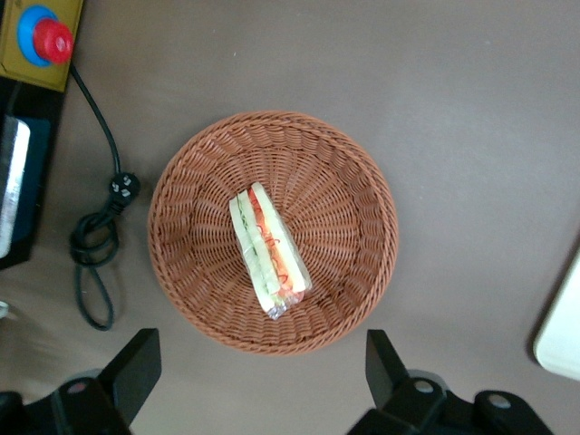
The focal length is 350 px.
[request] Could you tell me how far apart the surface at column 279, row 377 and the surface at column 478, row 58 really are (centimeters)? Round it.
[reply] 49 centimeters
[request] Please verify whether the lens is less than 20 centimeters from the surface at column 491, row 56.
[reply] no
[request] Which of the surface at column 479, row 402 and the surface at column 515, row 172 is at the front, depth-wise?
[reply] the surface at column 479, row 402
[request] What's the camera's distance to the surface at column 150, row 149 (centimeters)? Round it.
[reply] 45 centimeters
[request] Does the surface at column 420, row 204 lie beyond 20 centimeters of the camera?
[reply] yes
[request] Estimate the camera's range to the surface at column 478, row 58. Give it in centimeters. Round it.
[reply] 42 centimeters
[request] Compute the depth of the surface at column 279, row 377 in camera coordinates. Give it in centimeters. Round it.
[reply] 51 centimeters
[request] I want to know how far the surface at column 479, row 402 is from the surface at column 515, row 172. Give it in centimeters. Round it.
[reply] 43 centimeters
